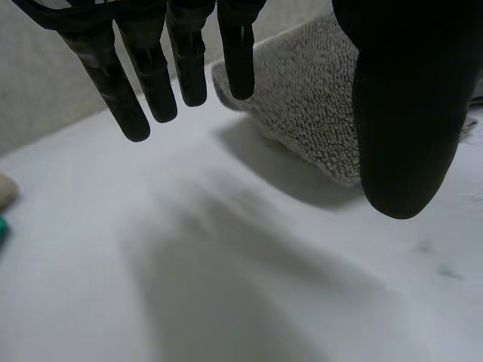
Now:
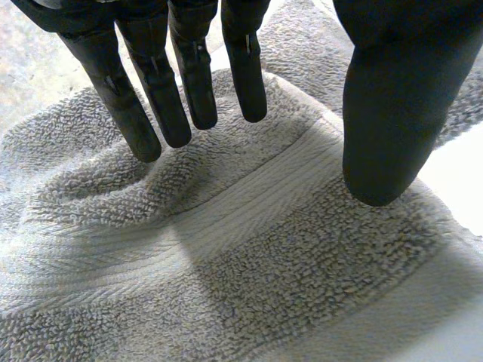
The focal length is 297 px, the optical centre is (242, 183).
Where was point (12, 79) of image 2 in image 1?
out of view
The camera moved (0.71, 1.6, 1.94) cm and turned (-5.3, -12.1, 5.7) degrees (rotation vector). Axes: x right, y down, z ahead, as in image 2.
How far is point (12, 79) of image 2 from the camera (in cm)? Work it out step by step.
Match in image 1: out of view, so can't triangulate
Estimated depth: about 55.2 cm
